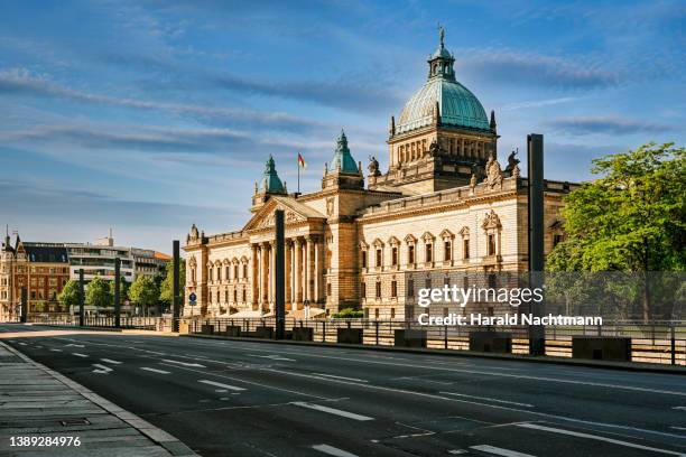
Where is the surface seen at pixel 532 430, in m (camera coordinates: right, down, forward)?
(3.04, 3.24, 14.77)

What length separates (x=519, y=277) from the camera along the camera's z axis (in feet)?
141

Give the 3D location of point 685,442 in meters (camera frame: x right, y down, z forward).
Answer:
(4.94, 3.09, 13.30)

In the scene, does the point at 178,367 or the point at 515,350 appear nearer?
the point at 178,367

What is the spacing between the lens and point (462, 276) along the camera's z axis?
3909 centimetres

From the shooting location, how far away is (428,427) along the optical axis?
50.7 feet

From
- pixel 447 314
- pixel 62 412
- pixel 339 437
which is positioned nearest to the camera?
pixel 339 437

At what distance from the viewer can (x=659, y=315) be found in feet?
175

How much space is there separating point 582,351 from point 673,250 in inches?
1303

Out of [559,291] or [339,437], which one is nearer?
[339,437]

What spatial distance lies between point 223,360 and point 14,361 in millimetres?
8112

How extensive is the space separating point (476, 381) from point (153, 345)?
31763mm

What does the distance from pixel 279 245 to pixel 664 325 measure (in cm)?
2644

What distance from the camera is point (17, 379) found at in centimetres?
2567

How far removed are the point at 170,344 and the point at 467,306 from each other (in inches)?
841

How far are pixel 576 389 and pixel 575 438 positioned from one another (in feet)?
25.1

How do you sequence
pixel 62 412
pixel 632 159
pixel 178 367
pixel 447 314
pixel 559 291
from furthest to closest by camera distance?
pixel 632 159, pixel 559 291, pixel 447 314, pixel 178 367, pixel 62 412

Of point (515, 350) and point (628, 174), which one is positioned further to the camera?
point (628, 174)

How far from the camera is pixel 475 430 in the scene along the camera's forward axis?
587 inches

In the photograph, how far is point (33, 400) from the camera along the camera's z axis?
1961 cm

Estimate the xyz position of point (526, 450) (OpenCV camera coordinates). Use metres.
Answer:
(2.57, 3.12, 12.93)

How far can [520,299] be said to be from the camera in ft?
121

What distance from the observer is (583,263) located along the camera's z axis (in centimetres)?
6562
